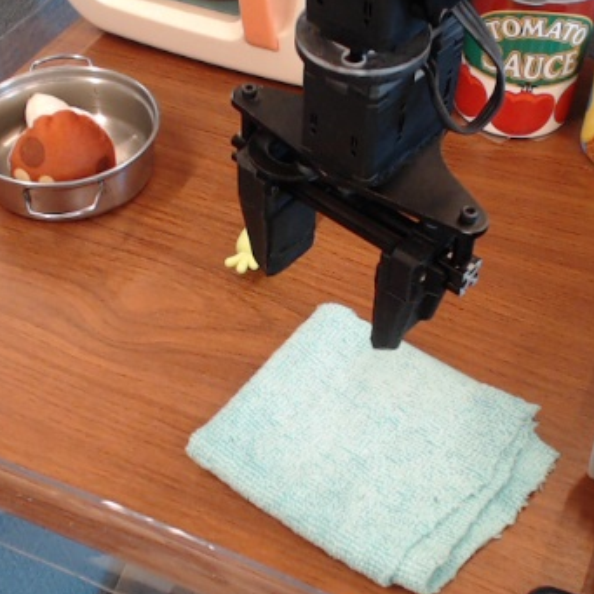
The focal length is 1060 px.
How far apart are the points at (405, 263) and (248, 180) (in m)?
0.068
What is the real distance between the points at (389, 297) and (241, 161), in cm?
6.9
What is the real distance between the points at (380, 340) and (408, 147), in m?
0.069
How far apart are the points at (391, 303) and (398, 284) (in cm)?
1.1
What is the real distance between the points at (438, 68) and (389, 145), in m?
0.028
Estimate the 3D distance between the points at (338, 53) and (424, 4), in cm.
2.8
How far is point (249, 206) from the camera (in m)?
0.372
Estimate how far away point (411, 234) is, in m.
0.335
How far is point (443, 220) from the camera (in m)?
0.320
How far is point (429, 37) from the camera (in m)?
0.305
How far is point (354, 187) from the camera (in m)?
0.331
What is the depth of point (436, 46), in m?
0.316
